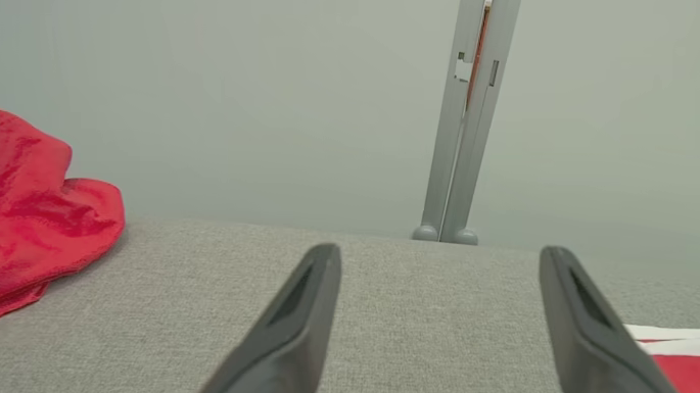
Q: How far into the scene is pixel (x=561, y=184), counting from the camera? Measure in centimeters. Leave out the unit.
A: 73.6
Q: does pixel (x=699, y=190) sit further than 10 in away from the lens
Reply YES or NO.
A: YES
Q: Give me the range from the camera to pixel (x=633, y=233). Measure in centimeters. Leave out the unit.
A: 76.3
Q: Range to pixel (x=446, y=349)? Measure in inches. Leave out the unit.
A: 11.9
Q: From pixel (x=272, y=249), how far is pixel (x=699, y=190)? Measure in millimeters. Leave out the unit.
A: 695
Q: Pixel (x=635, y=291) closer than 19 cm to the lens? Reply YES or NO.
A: NO
